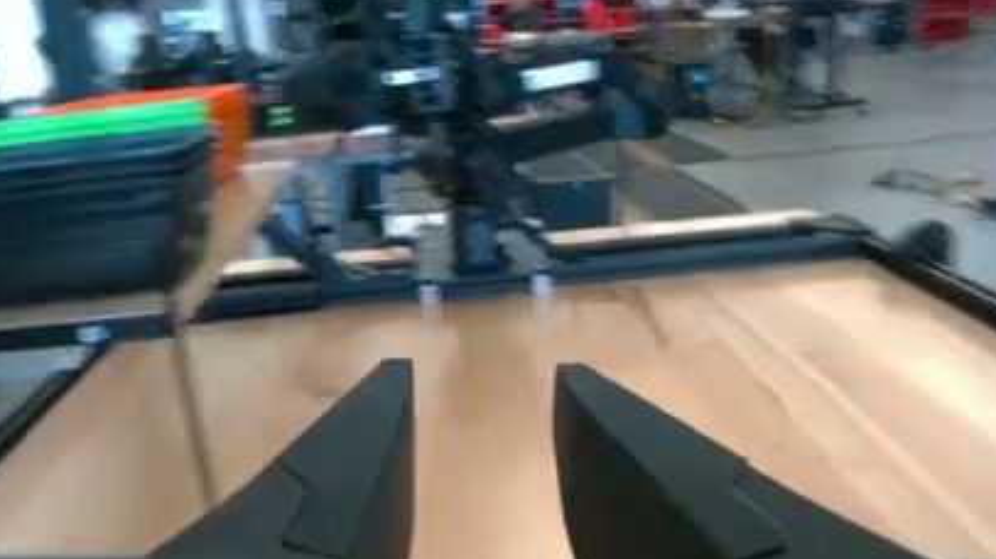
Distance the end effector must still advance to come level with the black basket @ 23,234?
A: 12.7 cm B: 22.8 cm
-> B
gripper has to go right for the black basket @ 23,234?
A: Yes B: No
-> B
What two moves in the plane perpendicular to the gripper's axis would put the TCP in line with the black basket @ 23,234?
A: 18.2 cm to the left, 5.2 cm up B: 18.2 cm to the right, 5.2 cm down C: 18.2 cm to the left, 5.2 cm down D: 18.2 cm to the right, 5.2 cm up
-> C
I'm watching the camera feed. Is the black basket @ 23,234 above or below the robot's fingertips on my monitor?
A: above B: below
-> A
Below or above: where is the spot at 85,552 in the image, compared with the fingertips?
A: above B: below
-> B
